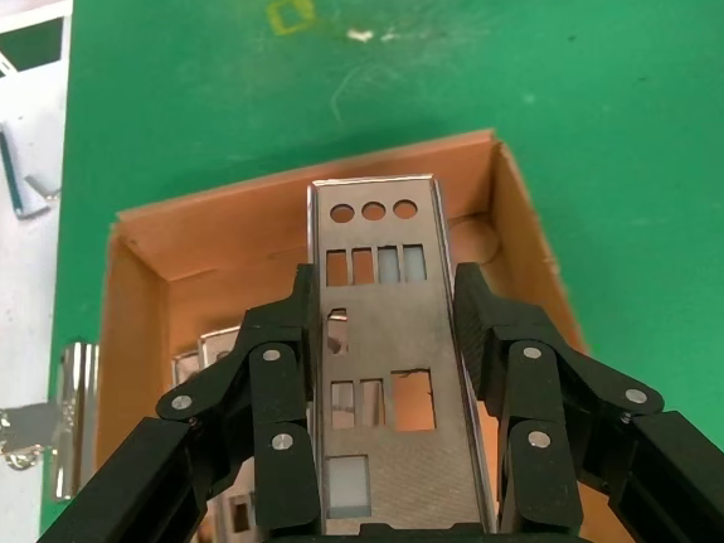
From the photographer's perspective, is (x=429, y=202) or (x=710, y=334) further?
(x=710, y=334)

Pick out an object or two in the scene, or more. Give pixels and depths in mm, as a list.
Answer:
- box floor (215, 300): 274 mm

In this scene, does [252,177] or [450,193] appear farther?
[252,177]

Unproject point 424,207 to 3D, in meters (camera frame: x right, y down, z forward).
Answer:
(0.020, -0.021, 0.179)

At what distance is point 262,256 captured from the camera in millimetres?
274

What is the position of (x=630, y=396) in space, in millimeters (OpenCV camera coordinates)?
(52, 24, 108)

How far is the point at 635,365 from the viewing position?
0.759ft

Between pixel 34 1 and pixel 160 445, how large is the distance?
1.377m

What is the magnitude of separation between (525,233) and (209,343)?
15.3cm

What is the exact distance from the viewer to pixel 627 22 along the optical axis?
314 mm

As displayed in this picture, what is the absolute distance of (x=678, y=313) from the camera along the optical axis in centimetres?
23.8

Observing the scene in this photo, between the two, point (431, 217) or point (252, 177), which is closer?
point (431, 217)

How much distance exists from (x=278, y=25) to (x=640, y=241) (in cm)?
25.7

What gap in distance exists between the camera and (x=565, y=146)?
0.933 feet

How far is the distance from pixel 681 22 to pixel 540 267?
197 millimetres

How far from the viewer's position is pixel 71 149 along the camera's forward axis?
338mm

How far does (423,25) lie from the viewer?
337 millimetres

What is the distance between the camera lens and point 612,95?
0.294 meters
